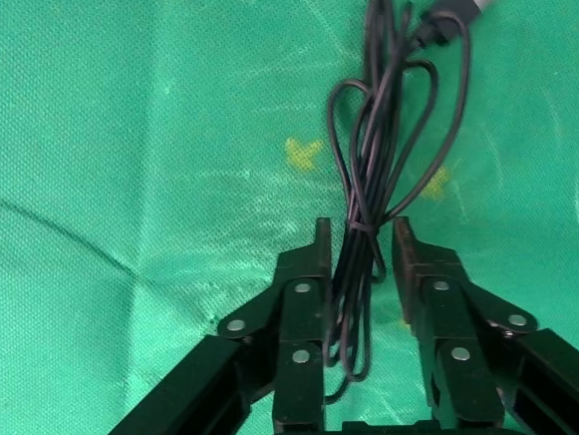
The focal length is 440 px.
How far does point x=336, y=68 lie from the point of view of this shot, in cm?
Approximately 16.8 centimetres
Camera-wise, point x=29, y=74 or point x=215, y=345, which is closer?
Point x=215, y=345
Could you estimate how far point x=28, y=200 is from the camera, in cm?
Approximately 17.3 centimetres
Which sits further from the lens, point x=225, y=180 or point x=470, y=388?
Point x=225, y=180
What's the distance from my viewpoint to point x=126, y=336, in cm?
Approximately 18.6 centimetres
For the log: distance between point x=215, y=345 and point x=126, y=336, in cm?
Approximately 11.1 centimetres
